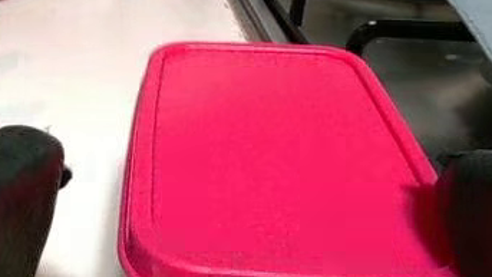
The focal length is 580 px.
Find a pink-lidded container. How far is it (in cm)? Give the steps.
Pixel: (286, 250)
Edges: (119, 251), (448, 251)
Size in the image = 448 - 119 = 329 px
Actual size ~ 5.6 cm
Depth = focal length * actual size / size in the image = 580 * 5.6 / 329 = 9.9 cm
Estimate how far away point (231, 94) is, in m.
0.143
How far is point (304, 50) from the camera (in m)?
0.167
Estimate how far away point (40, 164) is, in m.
0.087
